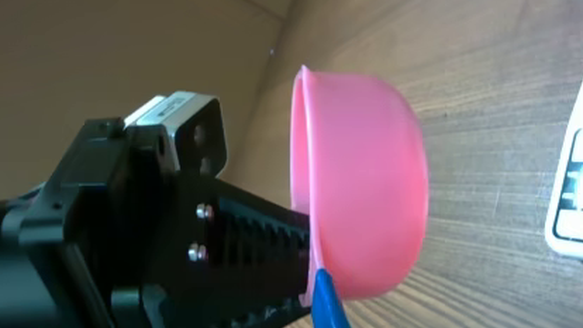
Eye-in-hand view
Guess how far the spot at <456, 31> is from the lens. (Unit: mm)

Looks like 391 millimeters.

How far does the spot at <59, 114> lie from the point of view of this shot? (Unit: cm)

Approximately 77.8 centimeters.

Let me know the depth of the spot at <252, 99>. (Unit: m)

That's 0.888 meters.

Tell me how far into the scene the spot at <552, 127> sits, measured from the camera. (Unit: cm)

27.2 centimeters, roughly.

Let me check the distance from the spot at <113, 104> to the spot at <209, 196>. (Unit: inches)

I'd say 28.1 inches.

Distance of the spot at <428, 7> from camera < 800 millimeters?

Yes

